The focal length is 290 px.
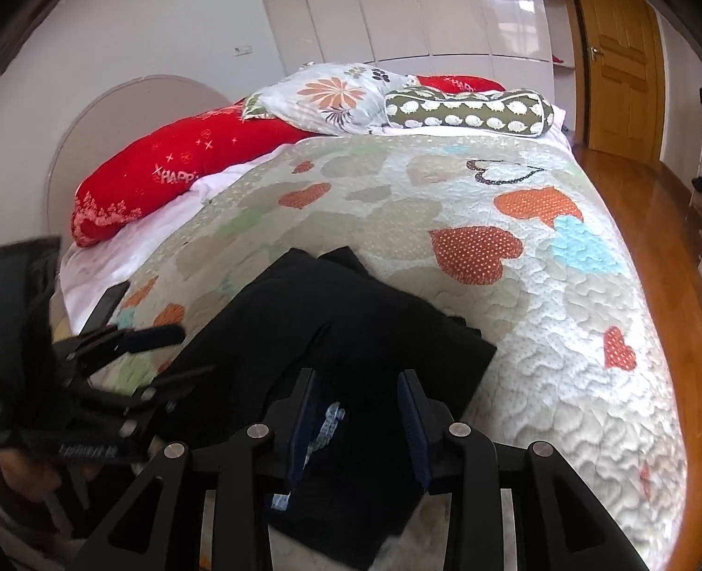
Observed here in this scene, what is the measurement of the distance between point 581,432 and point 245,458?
19.1 centimetres

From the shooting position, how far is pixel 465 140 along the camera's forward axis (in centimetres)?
50.4

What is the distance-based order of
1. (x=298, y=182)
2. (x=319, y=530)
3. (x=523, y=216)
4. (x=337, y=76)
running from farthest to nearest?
(x=337, y=76) > (x=298, y=182) > (x=523, y=216) > (x=319, y=530)

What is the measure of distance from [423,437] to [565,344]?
166 millimetres

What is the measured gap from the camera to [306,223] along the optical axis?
37.4 cm

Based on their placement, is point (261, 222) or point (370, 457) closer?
point (370, 457)

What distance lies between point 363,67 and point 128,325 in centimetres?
95.3

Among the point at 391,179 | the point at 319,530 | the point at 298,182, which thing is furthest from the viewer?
the point at 298,182

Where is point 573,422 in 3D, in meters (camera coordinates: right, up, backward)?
(0.142, -0.085, -0.127)

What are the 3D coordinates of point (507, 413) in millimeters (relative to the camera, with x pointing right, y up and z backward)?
(97, -78, -146)

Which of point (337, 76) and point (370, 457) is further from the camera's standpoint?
point (337, 76)

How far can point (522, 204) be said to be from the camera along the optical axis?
0.282 metres

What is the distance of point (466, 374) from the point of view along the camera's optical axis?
5.34 inches

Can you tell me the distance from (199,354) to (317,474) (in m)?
0.116

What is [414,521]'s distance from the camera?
116 mm

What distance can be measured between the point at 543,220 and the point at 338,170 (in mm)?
355

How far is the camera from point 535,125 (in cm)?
46.1

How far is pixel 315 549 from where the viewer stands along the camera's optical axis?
0.105 m

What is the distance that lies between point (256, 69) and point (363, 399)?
256.0 centimetres

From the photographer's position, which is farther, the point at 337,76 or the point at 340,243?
the point at 337,76

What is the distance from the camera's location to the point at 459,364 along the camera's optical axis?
14.0cm

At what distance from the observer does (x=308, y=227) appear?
1.203ft

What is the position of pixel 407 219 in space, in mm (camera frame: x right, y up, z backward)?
(65, 77, -321)
